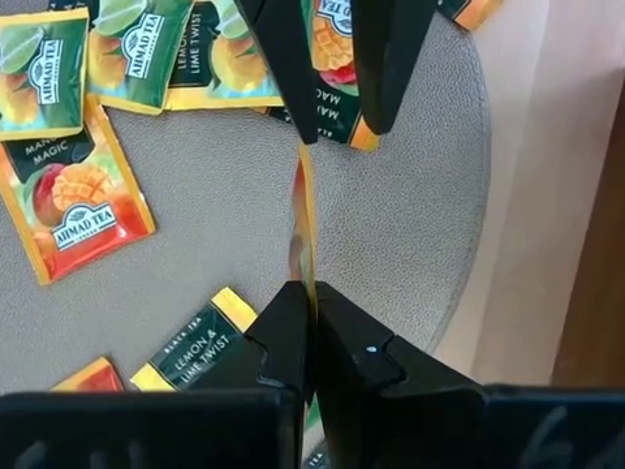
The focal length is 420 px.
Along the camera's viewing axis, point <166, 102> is 0.203 metres out.
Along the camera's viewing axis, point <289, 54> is 0.094 metres out.
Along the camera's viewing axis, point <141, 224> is 0.201 metres out.
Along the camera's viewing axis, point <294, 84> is 0.099 metres out.
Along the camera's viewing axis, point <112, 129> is 0.204 metres out.
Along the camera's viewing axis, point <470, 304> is 0.206 metres out.
